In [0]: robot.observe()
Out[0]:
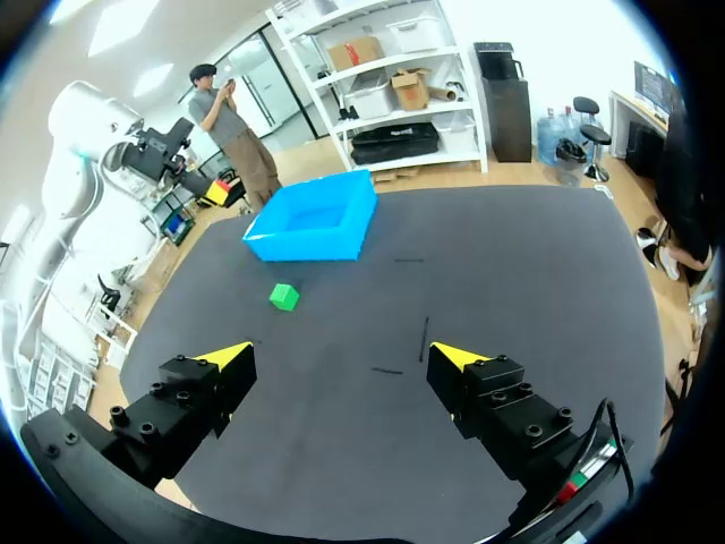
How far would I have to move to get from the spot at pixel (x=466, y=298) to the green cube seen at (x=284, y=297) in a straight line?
0.256 m

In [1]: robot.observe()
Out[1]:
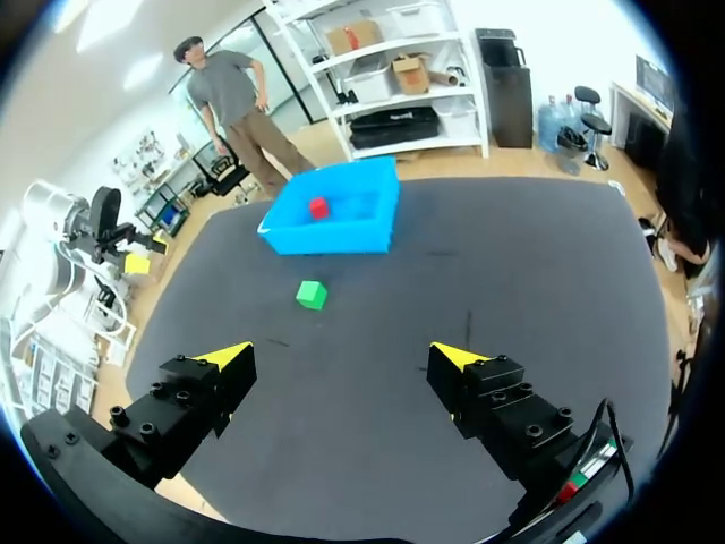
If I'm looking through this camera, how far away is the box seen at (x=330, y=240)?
0.372 m

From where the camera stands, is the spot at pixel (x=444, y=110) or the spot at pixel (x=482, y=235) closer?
the spot at pixel (x=482, y=235)

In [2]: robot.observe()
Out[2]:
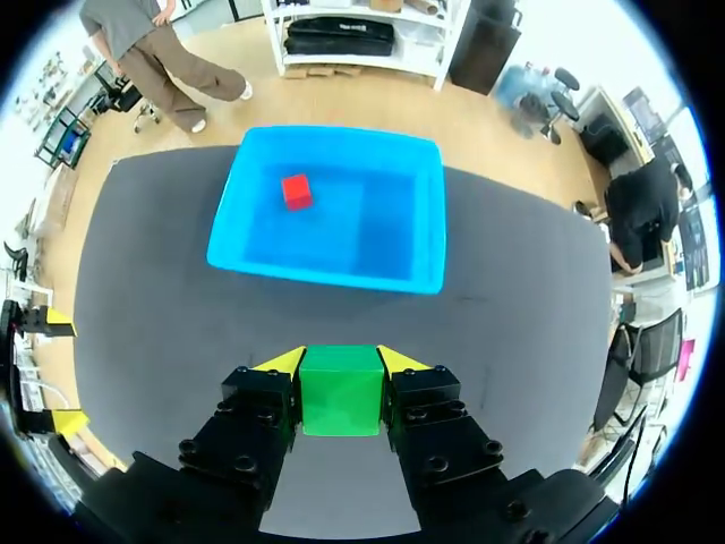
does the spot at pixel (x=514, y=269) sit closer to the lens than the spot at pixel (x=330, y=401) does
no

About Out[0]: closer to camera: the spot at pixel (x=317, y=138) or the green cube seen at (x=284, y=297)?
the green cube seen at (x=284, y=297)

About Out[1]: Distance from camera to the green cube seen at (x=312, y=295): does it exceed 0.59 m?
no

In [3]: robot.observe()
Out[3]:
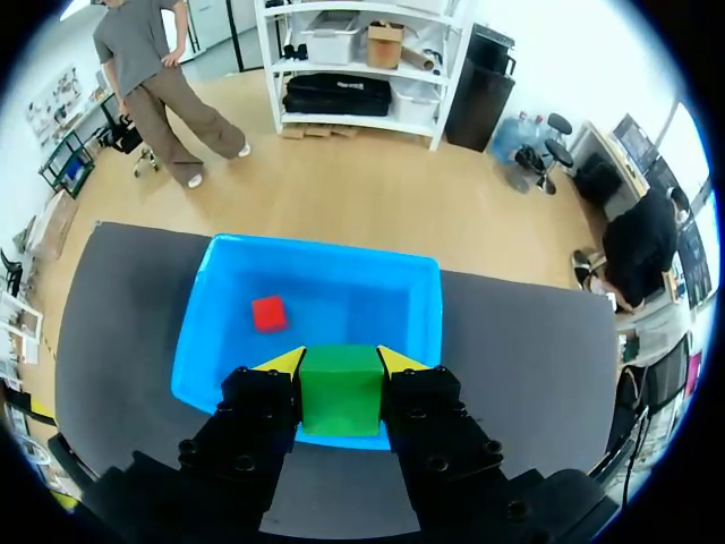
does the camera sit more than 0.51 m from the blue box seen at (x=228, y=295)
no

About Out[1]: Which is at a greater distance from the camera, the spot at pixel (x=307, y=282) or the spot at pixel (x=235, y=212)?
the spot at pixel (x=235, y=212)

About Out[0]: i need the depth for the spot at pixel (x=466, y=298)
0.271 m

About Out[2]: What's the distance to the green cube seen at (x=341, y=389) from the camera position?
0.082 m

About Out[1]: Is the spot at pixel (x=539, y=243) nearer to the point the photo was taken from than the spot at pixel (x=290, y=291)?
yes

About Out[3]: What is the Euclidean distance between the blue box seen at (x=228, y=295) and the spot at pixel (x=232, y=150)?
1.435 m

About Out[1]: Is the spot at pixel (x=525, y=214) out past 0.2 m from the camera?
yes

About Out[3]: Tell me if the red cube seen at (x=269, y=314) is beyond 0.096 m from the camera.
yes

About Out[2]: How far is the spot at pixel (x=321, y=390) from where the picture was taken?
0.082 m

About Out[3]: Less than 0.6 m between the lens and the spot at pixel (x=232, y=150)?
no

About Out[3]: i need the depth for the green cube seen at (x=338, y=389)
0.085 m

